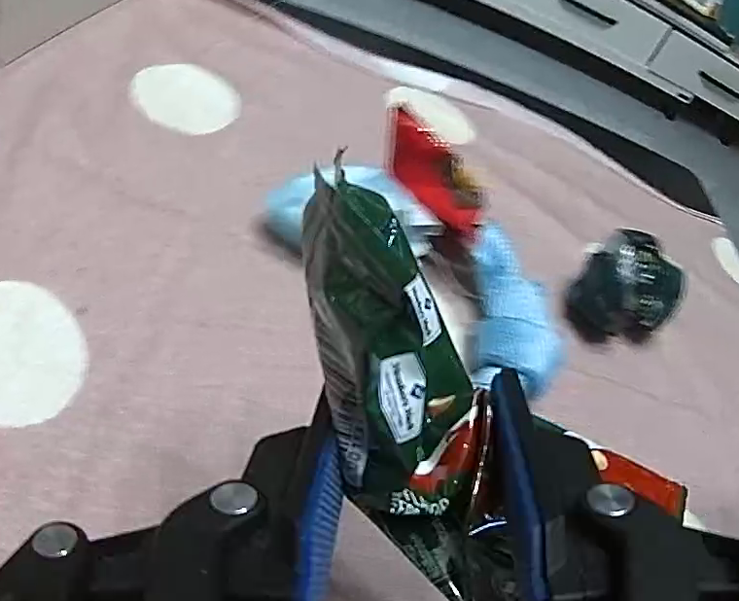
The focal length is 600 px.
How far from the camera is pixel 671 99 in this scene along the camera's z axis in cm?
183.8

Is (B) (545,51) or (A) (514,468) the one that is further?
(B) (545,51)

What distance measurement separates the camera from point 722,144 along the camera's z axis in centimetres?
196.3

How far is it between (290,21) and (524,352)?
0.333 metres

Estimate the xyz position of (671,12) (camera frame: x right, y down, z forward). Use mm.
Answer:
(970, -920, 1590)

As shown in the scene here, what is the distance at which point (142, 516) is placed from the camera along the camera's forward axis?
19.2 centimetres

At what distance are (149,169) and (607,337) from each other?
27.7 cm

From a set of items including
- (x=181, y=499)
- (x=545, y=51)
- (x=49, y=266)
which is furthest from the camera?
(x=545, y=51)

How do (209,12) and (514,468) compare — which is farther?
(209,12)

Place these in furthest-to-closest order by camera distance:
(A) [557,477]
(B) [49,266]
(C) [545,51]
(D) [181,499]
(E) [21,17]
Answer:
(C) [545,51], (E) [21,17], (B) [49,266], (D) [181,499], (A) [557,477]

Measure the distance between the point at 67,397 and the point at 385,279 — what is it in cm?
16.8

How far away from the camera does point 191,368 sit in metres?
0.236

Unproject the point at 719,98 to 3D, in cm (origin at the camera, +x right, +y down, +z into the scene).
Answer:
(124.6, -70.3, 178.5)

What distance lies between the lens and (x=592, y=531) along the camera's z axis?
0.072 metres

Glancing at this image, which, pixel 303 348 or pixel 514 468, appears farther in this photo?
pixel 303 348

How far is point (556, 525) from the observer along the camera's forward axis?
75 millimetres

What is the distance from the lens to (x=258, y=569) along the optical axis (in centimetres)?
7.1

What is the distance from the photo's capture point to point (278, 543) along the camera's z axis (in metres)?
0.075

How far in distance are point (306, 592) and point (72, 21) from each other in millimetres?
402

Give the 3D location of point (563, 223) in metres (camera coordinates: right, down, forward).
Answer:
(0.135, -0.053, 0.400)

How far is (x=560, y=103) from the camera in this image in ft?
5.182

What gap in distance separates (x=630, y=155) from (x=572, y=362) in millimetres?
303

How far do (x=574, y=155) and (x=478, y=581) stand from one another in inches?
17.29
